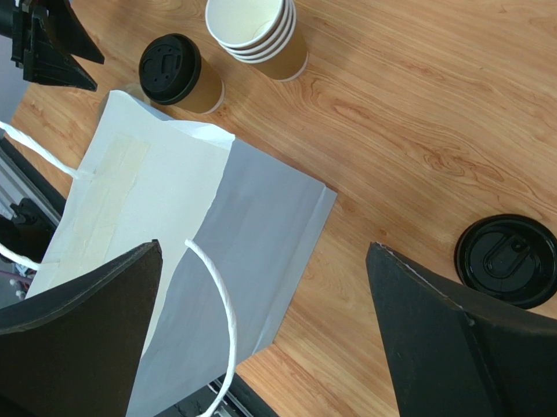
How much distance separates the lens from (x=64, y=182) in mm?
639

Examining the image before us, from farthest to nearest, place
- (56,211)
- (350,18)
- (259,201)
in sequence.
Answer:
(56,211)
(350,18)
(259,201)

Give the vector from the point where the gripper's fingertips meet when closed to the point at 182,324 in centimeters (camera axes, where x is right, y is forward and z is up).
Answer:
(-6.0, 10.7, -6.4)

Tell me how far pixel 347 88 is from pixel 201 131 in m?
0.29

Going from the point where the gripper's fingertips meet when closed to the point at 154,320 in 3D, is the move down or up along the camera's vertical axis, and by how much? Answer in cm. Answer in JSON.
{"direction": "down", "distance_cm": 5.3}

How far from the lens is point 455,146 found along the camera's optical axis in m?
0.42

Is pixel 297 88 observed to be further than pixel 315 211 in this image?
Yes

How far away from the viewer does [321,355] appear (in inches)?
17.87

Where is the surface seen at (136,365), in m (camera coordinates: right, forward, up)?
(-0.047, 0.122, -0.052)

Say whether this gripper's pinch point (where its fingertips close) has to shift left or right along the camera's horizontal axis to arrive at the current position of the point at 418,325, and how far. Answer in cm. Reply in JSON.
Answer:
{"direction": "right", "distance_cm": 4.4}

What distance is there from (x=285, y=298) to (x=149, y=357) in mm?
232

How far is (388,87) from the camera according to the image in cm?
45.2

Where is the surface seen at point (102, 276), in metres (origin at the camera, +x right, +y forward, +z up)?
(-0.050, 0.104, -0.019)

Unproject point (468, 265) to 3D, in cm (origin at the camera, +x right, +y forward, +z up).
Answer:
(18.7, 37.4, -5.6)

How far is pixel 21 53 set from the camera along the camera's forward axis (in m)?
0.44

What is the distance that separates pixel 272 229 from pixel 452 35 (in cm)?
31.5

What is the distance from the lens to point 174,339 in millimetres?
255

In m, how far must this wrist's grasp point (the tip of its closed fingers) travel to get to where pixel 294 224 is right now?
0.22

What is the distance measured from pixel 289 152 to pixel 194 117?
0.16m

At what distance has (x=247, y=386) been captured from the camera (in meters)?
0.49

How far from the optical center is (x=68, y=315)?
7.9 centimetres

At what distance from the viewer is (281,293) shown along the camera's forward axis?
1.395 ft

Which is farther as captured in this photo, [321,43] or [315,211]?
[321,43]

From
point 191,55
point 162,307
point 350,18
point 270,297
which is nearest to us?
point 162,307

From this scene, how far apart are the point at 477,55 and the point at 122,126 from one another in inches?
15.13

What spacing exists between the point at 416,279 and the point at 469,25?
16.99 inches

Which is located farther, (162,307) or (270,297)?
(270,297)
